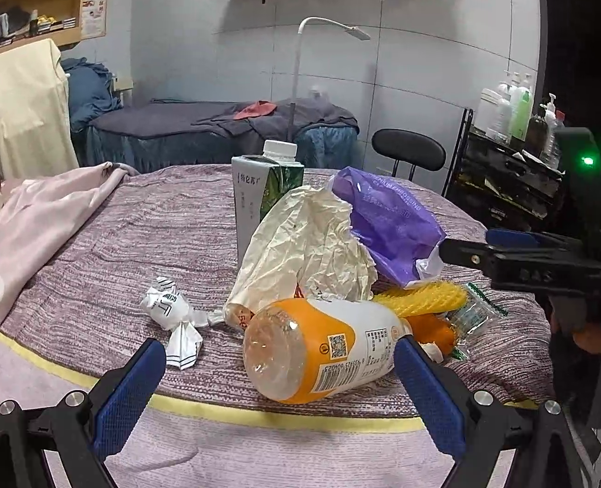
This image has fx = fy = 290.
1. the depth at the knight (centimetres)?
I'd need a view that shows the knight, and this one doesn't.
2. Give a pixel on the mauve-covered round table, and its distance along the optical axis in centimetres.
(131, 235), 35.0 cm
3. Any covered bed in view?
yes
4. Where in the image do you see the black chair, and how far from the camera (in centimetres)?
(410, 152), 102.1 cm
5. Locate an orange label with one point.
(317, 356)
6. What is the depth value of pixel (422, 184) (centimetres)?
117.4 cm
